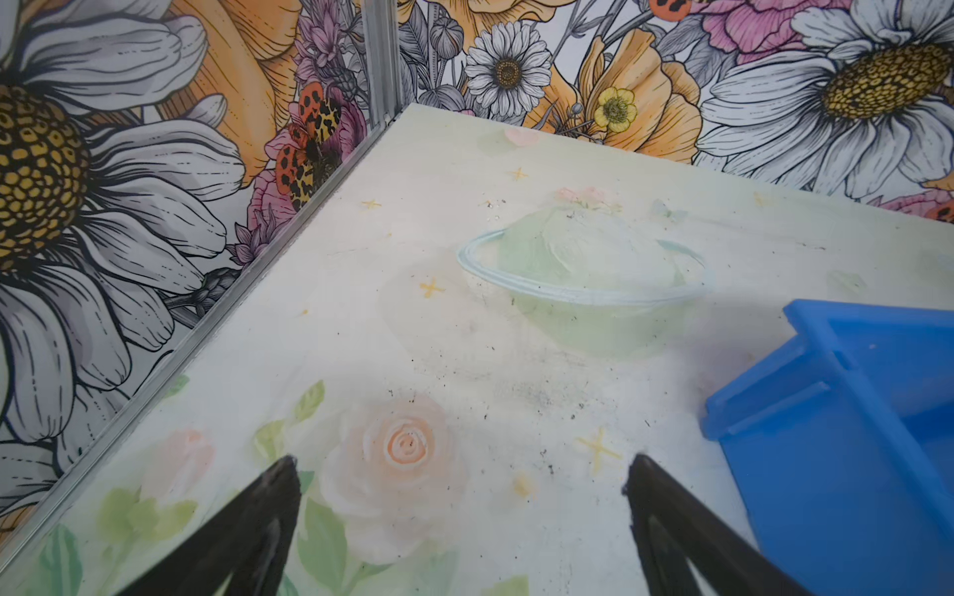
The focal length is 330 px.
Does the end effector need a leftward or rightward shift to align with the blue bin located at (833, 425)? right
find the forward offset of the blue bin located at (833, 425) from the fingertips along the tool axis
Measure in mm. 62
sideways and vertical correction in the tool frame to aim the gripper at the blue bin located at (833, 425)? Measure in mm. right 193 and down 50
